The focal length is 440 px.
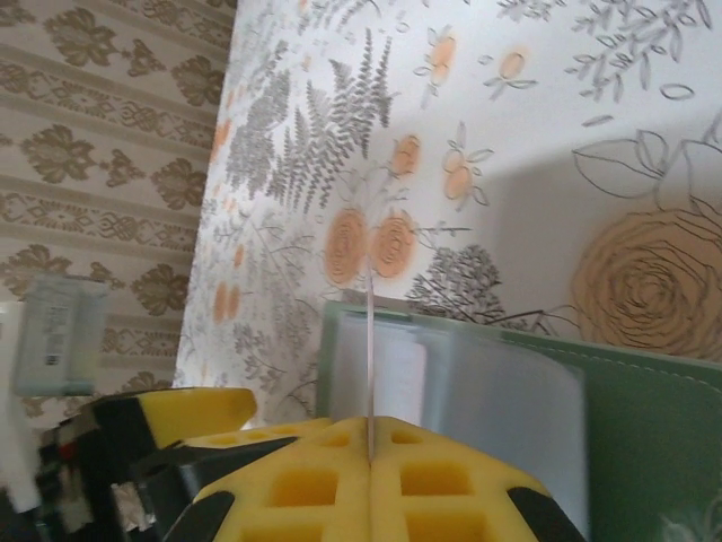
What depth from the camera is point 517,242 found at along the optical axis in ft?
0.444

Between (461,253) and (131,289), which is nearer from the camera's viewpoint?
(461,253)

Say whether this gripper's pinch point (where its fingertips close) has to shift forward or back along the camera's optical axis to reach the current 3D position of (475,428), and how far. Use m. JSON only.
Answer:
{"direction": "forward", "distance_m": 0.039}

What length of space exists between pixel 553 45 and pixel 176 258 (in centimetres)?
54.9

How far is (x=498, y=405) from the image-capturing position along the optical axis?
5.01 inches

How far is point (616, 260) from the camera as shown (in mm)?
109

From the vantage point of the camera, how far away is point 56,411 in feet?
1.660

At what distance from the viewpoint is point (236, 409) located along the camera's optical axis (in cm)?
26.0

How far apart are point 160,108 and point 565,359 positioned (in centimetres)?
59.9

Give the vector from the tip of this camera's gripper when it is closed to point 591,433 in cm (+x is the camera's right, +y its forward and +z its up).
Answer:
(5.3, 1.1, -0.3)

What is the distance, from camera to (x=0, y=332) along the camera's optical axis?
14.4 centimetres

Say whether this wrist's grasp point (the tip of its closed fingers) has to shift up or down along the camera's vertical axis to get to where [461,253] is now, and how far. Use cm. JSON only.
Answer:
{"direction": "up", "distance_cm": 4.2}

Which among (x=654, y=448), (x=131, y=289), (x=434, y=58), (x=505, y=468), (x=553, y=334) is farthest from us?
(x=131, y=289)

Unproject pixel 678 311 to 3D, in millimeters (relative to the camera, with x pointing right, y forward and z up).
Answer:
(69, 96, -9)

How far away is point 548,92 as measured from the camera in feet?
0.438

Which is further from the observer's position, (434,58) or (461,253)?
(434,58)

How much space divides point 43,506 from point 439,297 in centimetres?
15.3

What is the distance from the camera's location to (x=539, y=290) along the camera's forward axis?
0.414ft

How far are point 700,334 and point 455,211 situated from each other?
0.086 meters

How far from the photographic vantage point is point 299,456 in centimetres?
7.3

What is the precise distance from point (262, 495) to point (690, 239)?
0.330 ft

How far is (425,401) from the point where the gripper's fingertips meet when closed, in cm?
6.2

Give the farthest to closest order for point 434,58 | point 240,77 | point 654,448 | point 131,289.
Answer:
point 131,289, point 240,77, point 434,58, point 654,448

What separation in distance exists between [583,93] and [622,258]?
0.163 feet

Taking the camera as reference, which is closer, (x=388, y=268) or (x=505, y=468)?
(x=505, y=468)

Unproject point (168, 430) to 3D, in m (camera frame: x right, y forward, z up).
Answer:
(-0.105, 0.236, -0.086)

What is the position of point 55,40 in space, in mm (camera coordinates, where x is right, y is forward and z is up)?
(-354, 500, 264)
